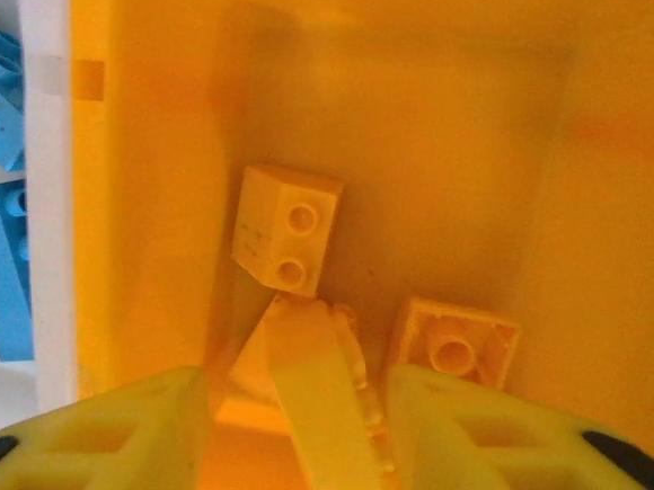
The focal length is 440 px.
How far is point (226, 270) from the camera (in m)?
0.140
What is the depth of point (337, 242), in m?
0.145
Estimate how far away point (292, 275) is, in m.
0.128
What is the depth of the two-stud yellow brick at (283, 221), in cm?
12.9
